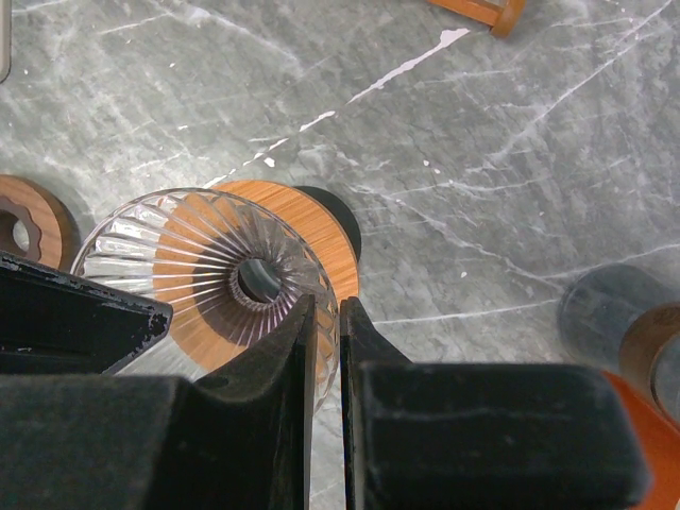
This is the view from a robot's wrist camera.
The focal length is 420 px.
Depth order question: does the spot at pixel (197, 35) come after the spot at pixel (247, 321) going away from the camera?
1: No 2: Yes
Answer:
2
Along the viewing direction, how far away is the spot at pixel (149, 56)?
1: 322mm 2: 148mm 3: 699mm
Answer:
1
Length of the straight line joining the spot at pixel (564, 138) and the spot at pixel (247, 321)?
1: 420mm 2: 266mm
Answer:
2
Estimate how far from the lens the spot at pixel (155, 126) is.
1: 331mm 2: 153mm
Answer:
1
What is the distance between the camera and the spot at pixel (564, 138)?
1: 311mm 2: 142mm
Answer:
1
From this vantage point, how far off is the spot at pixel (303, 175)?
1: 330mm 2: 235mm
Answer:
1
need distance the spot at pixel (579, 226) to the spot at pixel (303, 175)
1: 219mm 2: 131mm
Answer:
1
